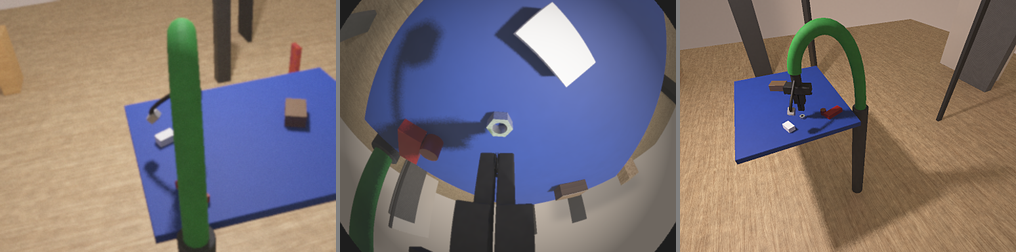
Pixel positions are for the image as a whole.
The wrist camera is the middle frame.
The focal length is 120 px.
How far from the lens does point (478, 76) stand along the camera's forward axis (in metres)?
0.104

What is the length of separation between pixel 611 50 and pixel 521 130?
0.150m

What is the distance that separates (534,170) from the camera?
0.238 m

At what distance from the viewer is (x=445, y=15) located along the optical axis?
0.061 metres

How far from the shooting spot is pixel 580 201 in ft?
5.264

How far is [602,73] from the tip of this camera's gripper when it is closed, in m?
0.147

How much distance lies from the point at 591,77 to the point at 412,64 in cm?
19.2

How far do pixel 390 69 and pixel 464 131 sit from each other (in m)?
0.131

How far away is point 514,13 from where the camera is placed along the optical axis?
0.065 m

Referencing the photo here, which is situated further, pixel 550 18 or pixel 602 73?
pixel 602 73

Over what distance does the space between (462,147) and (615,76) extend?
237mm

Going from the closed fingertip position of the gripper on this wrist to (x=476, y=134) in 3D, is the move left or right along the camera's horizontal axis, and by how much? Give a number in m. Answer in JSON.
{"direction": "left", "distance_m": 0.032}

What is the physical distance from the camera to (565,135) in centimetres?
16.3

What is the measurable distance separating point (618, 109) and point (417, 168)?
3.006 m

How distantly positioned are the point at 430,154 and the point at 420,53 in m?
0.128

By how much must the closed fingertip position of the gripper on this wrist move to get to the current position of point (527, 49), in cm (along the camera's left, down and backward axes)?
(-2.6, -9.6, 2.3)

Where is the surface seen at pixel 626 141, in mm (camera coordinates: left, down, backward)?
(-296, 38, -192)

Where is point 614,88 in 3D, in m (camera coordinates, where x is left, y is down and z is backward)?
(-0.138, -0.048, -0.107)

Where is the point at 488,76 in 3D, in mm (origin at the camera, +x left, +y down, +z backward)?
(19, -46, -105)

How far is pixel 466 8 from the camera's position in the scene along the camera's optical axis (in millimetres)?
59

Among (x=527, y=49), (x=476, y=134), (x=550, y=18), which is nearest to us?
(x=550, y=18)

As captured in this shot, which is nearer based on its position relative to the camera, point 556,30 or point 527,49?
point 556,30

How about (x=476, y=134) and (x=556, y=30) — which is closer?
(x=556, y=30)

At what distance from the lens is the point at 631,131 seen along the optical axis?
16.8 centimetres

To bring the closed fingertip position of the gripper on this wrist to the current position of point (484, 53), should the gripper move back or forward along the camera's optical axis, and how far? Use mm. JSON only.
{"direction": "back", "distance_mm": 21}

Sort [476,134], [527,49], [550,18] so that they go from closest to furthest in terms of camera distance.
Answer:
1. [550,18]
2. [527,49]
3. [476,134]

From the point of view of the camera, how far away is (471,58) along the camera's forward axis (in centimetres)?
9.2
